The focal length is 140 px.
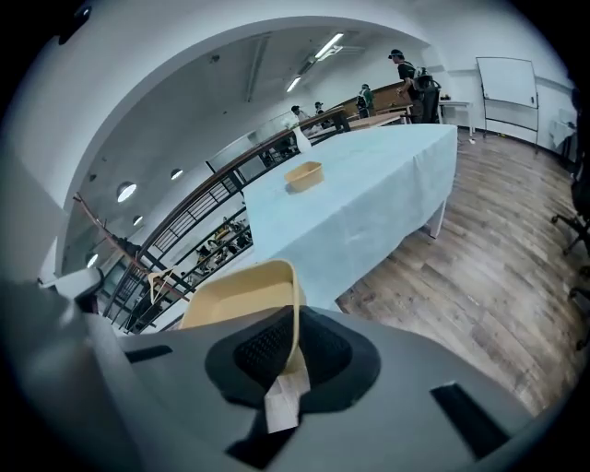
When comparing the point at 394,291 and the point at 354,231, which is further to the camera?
the point at 394,291

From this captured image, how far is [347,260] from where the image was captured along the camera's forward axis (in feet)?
1.149

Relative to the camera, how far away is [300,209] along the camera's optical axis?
338 millimetres

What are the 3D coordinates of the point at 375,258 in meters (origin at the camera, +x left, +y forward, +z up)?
(-0.250, 0.409, -0.066)

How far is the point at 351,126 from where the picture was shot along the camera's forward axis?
1.315 meters

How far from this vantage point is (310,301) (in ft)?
1.207

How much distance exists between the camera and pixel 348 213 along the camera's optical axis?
284mm

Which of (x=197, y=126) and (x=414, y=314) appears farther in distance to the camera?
(x=197, y=126)

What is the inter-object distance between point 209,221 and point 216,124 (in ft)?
13.359

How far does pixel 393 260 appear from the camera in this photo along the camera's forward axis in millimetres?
852

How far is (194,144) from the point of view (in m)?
4.000

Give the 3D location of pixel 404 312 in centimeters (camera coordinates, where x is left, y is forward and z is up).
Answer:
(-58.8, 60.2, -41.4)

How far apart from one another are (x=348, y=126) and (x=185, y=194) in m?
6.796

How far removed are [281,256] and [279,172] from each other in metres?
0.708

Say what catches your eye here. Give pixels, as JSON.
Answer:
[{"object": "container", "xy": [241, 296]}, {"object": "white tag", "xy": [279, 406]}]

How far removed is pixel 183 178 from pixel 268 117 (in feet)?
14.734

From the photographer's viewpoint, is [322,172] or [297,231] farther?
[322,172]

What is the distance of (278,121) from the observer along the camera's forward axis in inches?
205.59
